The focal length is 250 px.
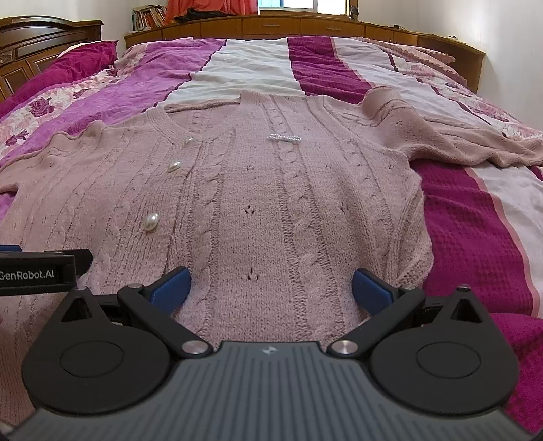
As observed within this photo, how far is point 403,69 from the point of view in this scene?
744 millimetres

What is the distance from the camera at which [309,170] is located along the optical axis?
0.689 feet

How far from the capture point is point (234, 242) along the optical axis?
154 mm

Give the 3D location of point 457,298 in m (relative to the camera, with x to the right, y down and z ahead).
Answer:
(0.065, 0.030, 0.067)

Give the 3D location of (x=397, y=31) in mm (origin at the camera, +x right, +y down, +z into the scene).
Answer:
(1203, -1714, 1721)

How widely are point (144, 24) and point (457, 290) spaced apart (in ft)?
9.886

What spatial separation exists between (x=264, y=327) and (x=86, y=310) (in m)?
0.081

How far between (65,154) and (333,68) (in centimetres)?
69.4

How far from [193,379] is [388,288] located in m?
0.080

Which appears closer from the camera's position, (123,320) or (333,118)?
(123,320)

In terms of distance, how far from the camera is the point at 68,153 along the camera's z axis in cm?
29.9

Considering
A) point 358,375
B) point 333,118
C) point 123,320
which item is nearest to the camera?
point 358,375

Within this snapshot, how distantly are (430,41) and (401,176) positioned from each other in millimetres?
2360

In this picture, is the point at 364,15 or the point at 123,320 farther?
the point at 364,15

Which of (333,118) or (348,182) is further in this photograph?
(333,118)

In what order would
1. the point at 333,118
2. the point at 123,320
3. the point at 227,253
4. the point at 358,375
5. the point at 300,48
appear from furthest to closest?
1. the point at 300,48
2. the point at 333,118
3. the point at 227,253
4. the point at 123,320
5. the point at 358,375

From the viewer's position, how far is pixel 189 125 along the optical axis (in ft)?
1.057

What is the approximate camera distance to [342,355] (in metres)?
0.053

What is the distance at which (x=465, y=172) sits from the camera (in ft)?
0.727

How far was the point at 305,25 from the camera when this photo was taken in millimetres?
1868

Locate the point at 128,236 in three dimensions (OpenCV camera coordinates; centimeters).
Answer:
(-9.8, 1.8, 15.6)

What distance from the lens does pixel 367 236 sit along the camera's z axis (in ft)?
0.512

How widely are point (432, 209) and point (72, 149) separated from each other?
492 millimetres
